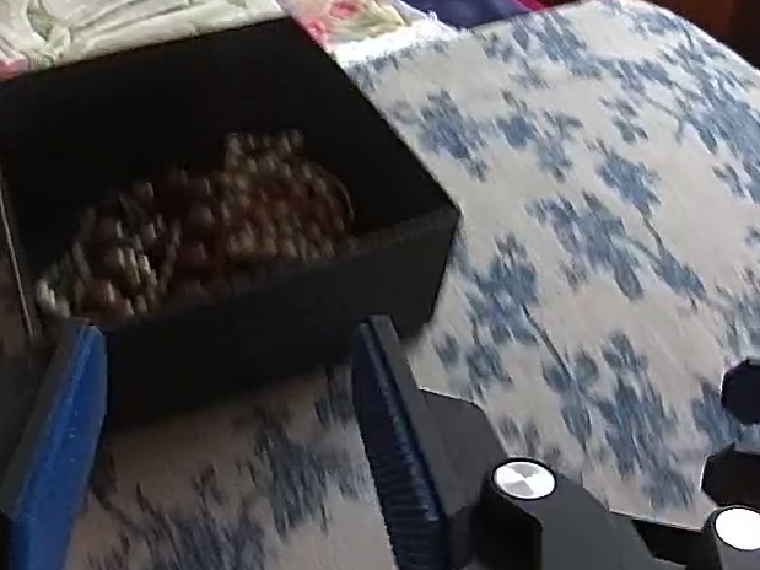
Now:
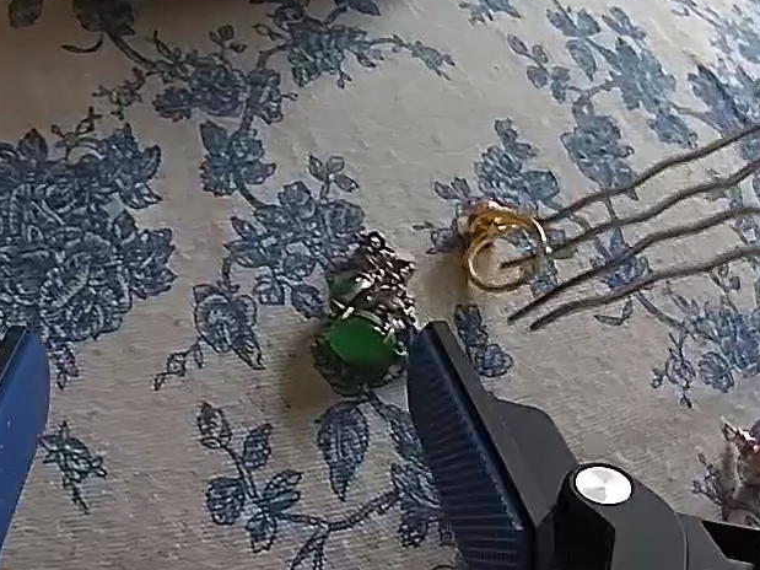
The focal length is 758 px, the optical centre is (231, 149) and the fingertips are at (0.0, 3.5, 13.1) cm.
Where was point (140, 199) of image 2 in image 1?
out of view
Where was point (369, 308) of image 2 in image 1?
out of view
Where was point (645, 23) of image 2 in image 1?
[647, 344]
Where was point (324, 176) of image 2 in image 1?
out of view
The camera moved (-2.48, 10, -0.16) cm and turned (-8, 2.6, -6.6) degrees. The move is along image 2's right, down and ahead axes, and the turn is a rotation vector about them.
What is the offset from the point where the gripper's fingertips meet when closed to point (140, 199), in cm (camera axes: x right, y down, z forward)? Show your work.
Same point in image 1: out of view, so can't triangulate
Estimated depth ~ 17.7 cm
Right of the camera = (x - centre x) * depth / focal length = (140 - 231) * 17.7 / 758 = -2.1 cm
Down from the camera = (y - centre y) * depth / focal length = (199 - 149) * 17.7 / 758 = 1.2 cm
Offset = (right, down, depth) - fingertips = (-2.1, 1.2, 17.7) - (0.0, 3.5, 13.1) = (-2.1, -2.3, 4.6) cm
Is that point where the fingertips would close? no
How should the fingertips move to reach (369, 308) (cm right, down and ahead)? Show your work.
Same point in image 1: out of view, so can't triangulate
Estimated depth ~ 15.2 cm
Right of the camera = (x - centre x) * depth / focal length = (369 - 231) * 15.2 / 758 = 2.8 cm
Down from the camera = (y - centre y) * depth / focal length = (308 - 149) * 15.2 / 758 = 3.2 cm
Offset = (right, down, depth) - fingertips = (2.8, 3.2, 15.2) - (0.0, 3.5, 13.1) = (2.8, -0.3, 2.1) cm
Is that point where the fingertips would close? no
